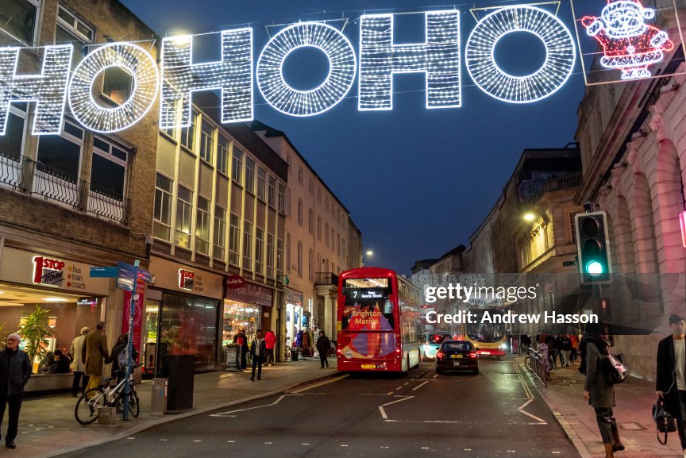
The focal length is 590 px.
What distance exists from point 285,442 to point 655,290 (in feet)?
60.5

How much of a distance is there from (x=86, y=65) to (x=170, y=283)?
1119cm

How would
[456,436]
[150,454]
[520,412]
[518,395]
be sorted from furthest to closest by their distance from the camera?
[518,395] → [520,412] → [456,436] → [150,454]

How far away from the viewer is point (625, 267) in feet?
89.5

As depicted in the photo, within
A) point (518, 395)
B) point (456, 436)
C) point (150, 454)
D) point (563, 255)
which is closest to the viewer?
point (150, 454)

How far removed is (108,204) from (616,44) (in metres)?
15.7

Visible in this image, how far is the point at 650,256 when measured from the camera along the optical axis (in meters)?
24.1

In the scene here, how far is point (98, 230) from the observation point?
743 inches

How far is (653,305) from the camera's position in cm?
2287

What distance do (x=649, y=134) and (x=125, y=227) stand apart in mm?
18924

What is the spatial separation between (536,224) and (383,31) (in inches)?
1992

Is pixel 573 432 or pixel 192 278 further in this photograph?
pixel 192 278

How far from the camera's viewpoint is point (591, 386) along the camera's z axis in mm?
8290

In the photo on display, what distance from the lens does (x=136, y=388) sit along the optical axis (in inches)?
753

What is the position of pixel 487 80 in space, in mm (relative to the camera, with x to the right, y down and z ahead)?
(2366, -2429, 9688)

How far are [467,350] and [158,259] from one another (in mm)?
13921

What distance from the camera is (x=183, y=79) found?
1126 centimetres

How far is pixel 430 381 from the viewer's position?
23.5 metres

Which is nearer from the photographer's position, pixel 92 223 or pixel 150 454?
pixel 150 454

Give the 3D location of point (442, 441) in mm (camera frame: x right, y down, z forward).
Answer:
(1652, 3530, 9987)

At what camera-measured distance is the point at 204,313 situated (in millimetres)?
27047

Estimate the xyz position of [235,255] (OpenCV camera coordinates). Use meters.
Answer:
(-5.59, 1.39, 30.83)
